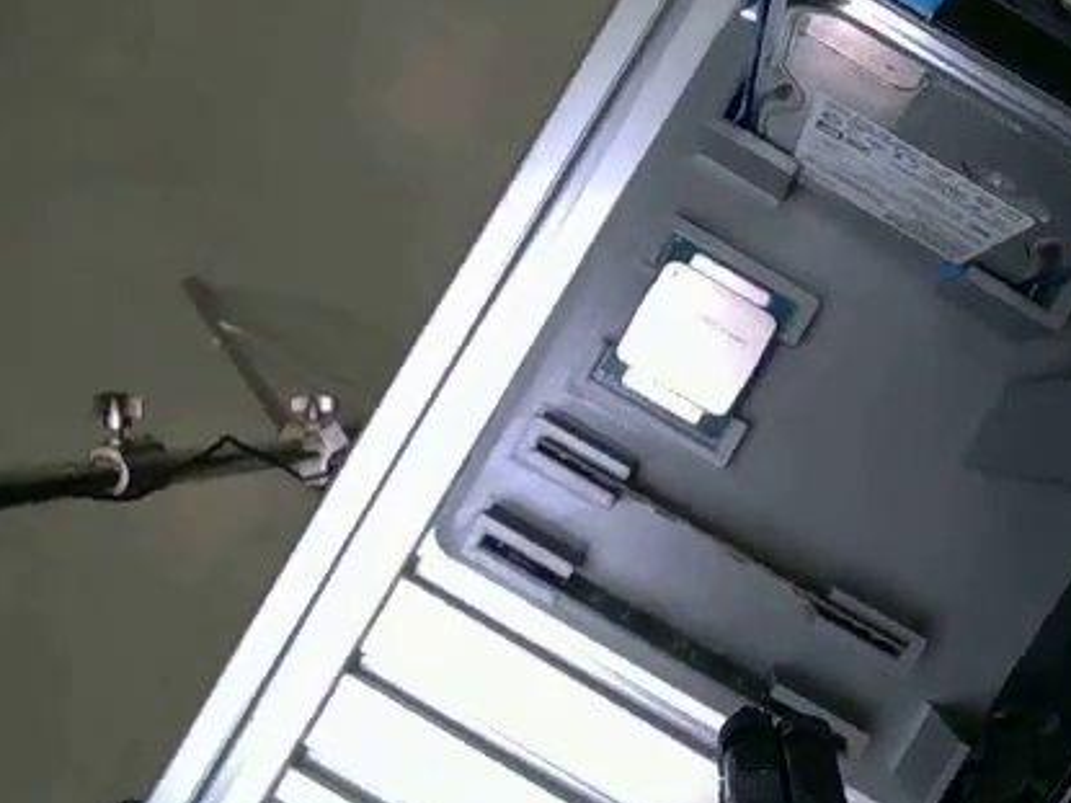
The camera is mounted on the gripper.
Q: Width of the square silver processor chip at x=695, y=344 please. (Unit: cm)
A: ~4.2 cm
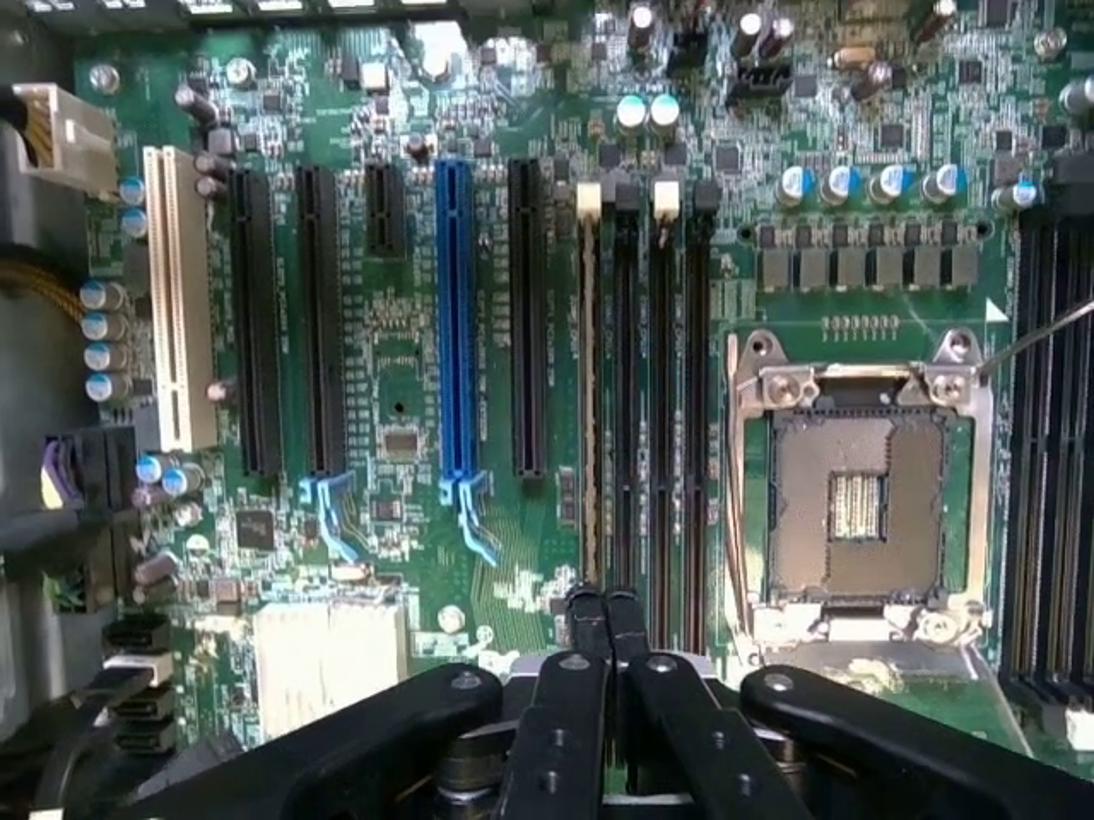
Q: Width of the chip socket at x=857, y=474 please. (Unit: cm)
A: ~4.9 cm
